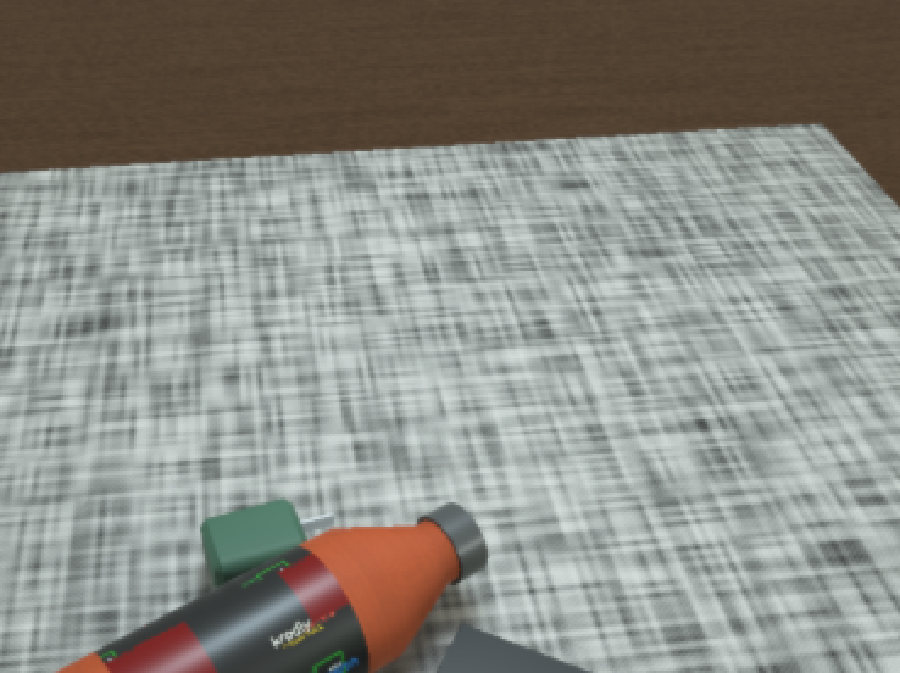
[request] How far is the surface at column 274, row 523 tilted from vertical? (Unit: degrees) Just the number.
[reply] 90
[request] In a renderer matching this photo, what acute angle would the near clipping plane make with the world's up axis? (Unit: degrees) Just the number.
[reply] 38
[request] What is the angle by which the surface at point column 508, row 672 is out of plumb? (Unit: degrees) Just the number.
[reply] 90
